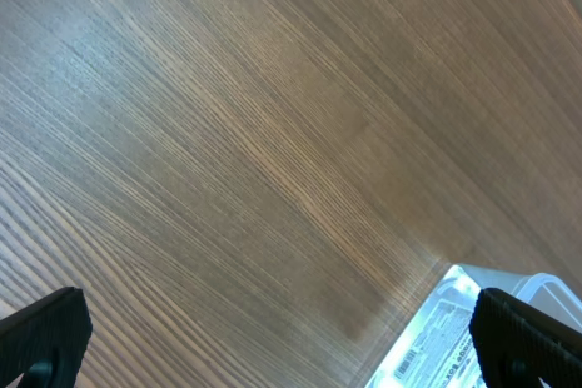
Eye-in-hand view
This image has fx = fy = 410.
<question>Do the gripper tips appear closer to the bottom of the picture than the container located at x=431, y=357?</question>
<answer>no</answer>
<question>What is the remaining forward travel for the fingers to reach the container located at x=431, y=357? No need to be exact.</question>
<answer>roughly 146 mm</answer>
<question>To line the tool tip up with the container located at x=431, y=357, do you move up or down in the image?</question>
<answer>down</answer>
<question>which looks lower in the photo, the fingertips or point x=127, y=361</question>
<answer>point x=127, y=361</answer>
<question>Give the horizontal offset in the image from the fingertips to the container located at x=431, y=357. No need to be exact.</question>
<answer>116 mm to the right</answer>
